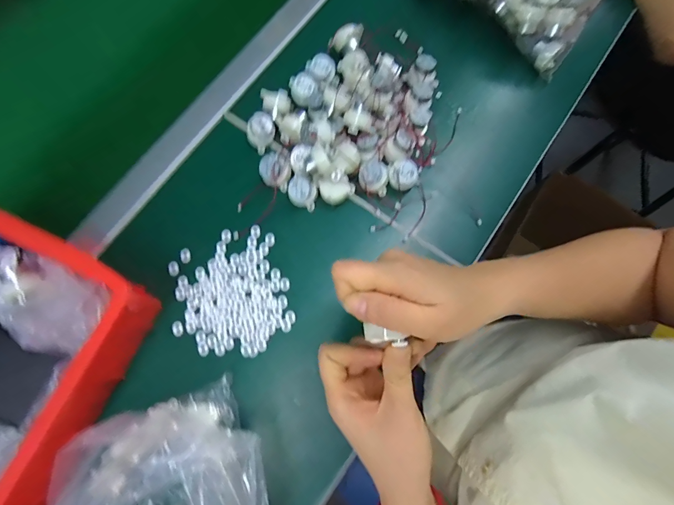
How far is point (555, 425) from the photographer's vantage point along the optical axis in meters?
0.230

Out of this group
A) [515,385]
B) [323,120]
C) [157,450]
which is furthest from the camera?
[323,120]

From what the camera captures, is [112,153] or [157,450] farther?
[112,153]

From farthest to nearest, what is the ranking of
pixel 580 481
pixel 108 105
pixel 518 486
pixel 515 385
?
pixel 108 105, pixel 515 385, pixel 518 486, pixel 580 481

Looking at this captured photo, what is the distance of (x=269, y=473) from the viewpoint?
1.197ft

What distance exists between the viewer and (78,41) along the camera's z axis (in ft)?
1.954

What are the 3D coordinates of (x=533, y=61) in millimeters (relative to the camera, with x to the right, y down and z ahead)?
(246, -239, 436)

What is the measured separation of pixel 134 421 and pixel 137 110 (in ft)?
1.957

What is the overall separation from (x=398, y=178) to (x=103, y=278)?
298 millimetres

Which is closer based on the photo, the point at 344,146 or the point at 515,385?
the point at 515,385

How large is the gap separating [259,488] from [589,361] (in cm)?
27.3

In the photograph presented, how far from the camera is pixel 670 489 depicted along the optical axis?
0.176m

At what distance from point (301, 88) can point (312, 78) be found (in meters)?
0.018

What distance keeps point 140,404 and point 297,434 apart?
6.74 inches

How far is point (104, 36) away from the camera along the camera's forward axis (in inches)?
24.14

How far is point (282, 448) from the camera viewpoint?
15.16 inches

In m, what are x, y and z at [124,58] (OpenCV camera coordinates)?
(-0.388, -0.355, 0.637)

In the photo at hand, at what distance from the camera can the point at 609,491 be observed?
0.194 metres

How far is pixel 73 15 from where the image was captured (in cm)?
58.3

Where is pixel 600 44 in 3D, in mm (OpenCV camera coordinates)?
(404, -320, 536)

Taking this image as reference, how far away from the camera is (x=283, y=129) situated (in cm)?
40.7

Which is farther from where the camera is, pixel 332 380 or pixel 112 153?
pixel 112 153

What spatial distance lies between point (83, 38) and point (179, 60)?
15.3 centimetres
